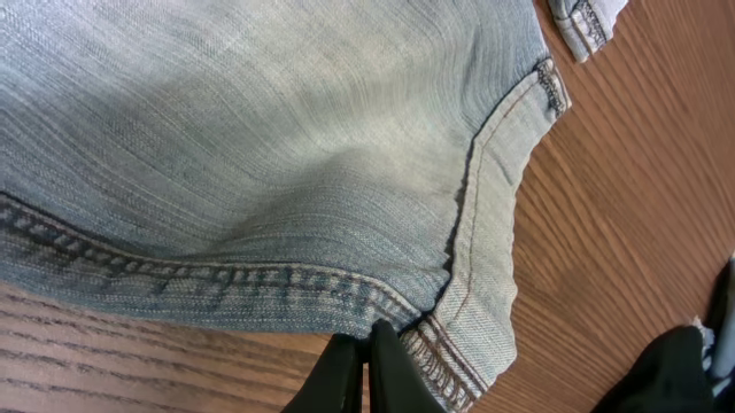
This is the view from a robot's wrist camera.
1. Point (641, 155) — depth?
27.4 centimeters
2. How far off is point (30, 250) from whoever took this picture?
12.2 centimeters
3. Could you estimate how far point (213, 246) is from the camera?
15.0 centimeters
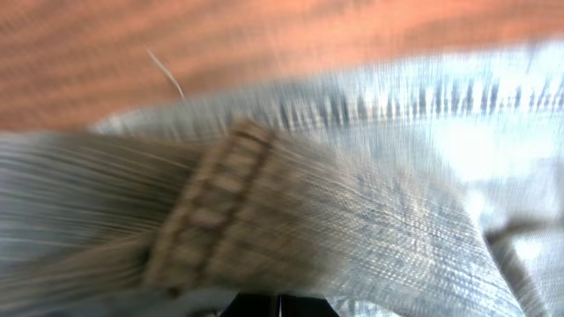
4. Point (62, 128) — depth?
11.4 centimeters
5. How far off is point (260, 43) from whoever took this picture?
12.1 centimeters
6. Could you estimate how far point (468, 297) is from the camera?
12.3 centimeters
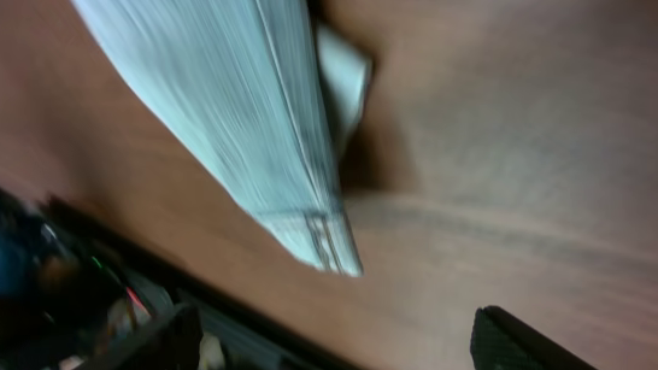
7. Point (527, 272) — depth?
19.3 centimeters
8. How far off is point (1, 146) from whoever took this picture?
52.3 centimeters
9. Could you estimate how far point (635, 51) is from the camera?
12.5 centimeters
